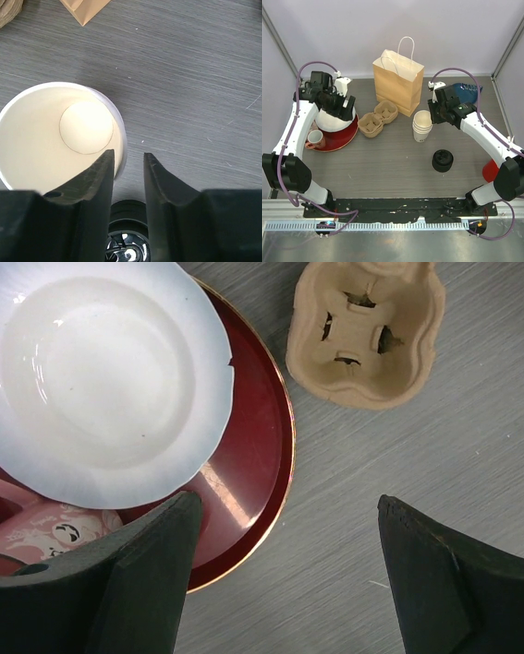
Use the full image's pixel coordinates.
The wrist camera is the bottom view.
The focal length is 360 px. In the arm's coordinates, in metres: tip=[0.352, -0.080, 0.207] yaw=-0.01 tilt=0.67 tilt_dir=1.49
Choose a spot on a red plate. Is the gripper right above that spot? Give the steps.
Red plate: pixel (259, 481)
Where the gripper would land: (277, 432)
Error right in the picture ≈ -0.018 m
Error up in the picture ≈ -0.046 m
Picture right, in the arm's axes = (cos(yaw), sin(yaw)) = (cos(-0.01), sin(-0.01)) = (1.000, -0.010)
Picture up, in the arm's axes = (-sin(yaw), cos(yaw)) = (0.010, 1.000)
Move = error right · picture right + error up · picture up = -0.018 · (1.000, -0.010) + (-0.046) · (0.010, 1.000) = (-0.018, -0.046) m
Target = tip + move = (0.352, -0.080) + (-0.018, -0.046) = (0.334, -0.126) m
Length of the move = √((-0.018)² + (-0.046)²) = 0.049 m
Lined up (within 0.02 m)? 0.049 ≥ 0.02, so no
